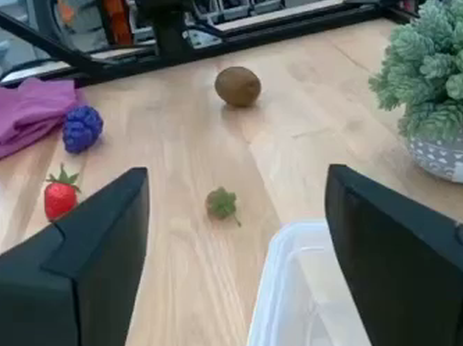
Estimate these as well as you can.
Claim one: the red strawberry at (61, 189) sits left of the kiwi. Claim two: the red strawberry at (61, 189) sits right of the kiwi. Which claim is false, the second claim or the first claim? Answer: The second claim
If a plan requires the kiwi to be right of the gripper in the camera view, is that requirement met? Answer: Yes
Swinging the camera to the left, is the red strawberry at (61, 189) lost from view earlier or later than the middle of the current shot? Answer: Later
